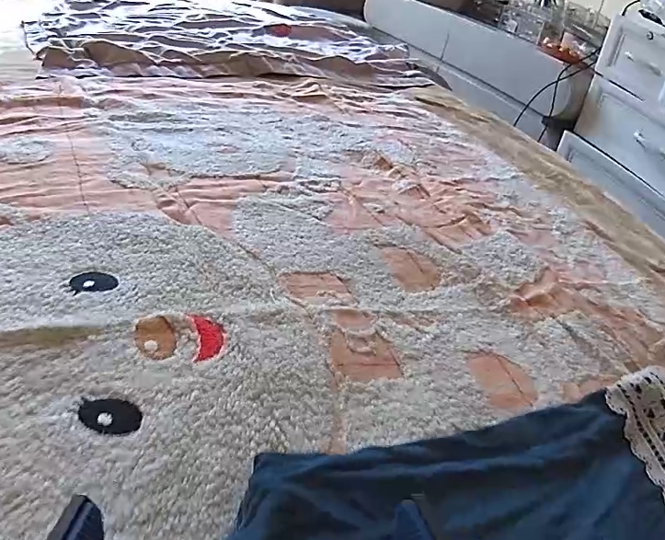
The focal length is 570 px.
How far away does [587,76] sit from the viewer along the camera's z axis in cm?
147.9

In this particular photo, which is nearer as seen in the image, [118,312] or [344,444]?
[344,444]

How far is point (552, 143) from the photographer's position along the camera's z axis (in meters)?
1.59

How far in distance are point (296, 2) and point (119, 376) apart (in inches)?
112.28

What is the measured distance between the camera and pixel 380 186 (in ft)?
1.84

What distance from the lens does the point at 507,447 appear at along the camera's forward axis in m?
0.28

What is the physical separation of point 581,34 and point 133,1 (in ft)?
4.41

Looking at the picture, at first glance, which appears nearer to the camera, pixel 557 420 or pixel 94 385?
pixel 94 385

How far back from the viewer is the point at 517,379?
35.8cm

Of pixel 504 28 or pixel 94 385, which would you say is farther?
pixel 504 28

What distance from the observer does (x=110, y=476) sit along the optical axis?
0.22 metres

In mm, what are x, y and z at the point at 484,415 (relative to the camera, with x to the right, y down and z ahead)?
(92, 82, 320)

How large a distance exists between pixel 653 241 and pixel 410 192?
1.132 ft

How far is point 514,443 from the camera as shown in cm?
28.4

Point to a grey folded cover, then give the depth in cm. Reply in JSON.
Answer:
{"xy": [210, 32], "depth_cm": 100.9}

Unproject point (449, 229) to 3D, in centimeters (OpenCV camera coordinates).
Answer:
(10.6, -3.8, 50.7)

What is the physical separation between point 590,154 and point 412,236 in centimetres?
125.5

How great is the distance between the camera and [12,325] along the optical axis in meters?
0.28
